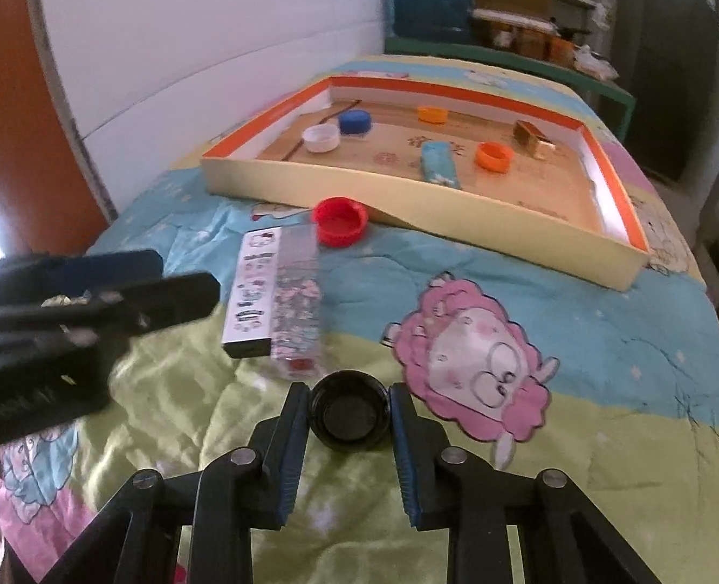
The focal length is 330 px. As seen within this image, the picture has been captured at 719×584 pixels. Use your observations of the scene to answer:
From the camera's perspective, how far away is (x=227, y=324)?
0.465 feet

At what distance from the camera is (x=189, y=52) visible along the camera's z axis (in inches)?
9.84

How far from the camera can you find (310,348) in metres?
0.125

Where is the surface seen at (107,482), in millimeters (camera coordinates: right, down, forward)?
(-112, 83, 97)

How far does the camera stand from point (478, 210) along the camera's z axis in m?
0.162

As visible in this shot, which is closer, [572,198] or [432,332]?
[432,332]

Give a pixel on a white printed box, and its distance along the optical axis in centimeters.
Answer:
(253, 299), 14.9 centimeters

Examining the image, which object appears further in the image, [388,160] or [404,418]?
[388,160]

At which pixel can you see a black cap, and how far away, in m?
(350, 414), 0.113 m

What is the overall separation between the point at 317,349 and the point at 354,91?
1.108 ft

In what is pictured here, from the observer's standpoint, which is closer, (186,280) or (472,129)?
(186,280)

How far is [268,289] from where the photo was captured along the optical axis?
15.1cm

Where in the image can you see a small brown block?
(531, 138)

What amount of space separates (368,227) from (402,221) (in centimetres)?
2.0

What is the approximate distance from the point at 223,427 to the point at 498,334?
12.6cm

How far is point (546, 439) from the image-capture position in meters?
0.109

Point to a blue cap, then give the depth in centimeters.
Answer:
(355,122), 26.3 centimeters

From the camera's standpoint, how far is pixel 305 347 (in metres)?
0.125

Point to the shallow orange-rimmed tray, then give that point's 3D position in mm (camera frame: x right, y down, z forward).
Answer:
(412, 212), at (29, -44, 180)

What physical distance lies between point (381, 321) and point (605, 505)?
133mm

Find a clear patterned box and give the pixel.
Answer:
(299, 301)

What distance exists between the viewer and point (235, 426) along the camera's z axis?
0.120m

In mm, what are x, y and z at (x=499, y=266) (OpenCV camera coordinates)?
(75, -14, 167)
